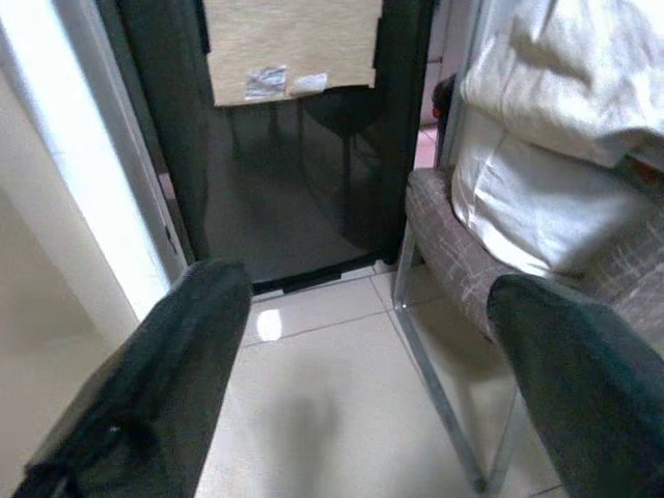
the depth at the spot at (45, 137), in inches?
Roughly 21.1 inches from the viewpoint.
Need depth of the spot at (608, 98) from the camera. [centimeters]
Roughly 36.9 centimeters from the viewpoint.
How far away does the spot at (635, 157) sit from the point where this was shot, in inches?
That's 15.7 inches.
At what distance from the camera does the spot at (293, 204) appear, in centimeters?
Roughly 94.3 centimeters from the viewpoint.
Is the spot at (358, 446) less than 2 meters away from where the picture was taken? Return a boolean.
True
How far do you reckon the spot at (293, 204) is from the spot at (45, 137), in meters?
Looks like 0.494 meters.
